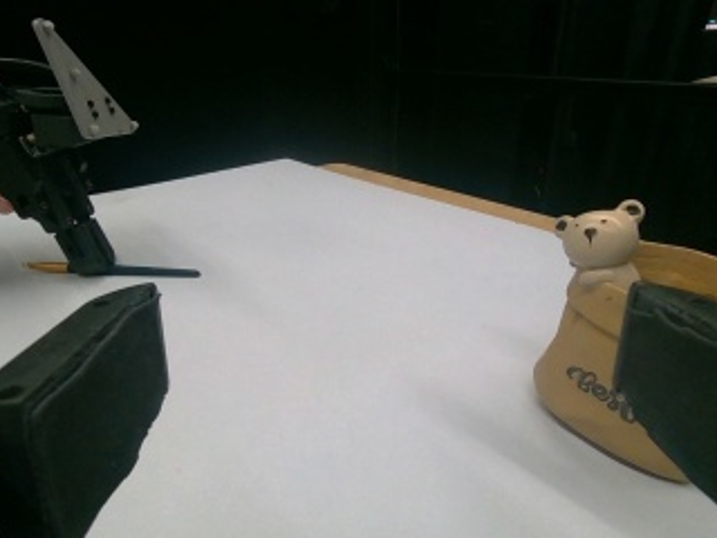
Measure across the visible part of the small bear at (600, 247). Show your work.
Actual span ~ 2.8 cm
Edges: (600, 211), (600, 281)
Apparent span = 281 - 211 = 70 px
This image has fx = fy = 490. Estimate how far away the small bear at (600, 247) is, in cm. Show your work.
Depth = focal length * actual span / apparent span = 490 * 2.8 / 70 = 19.6 cm
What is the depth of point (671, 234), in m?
1.851
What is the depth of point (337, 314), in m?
0.327
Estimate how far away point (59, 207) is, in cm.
35.0
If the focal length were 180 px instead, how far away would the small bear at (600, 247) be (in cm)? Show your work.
Depth = focal length * actual span / apparent span = 180 * 2.8 / 70 = 7.2 cm
